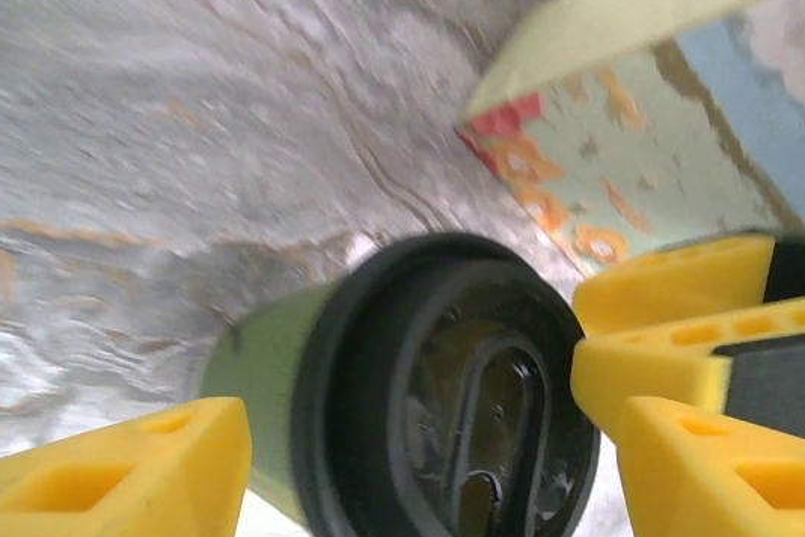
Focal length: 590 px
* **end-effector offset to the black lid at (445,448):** Right: 0.1 in, down: 1.0 in and forward: 0.8 in
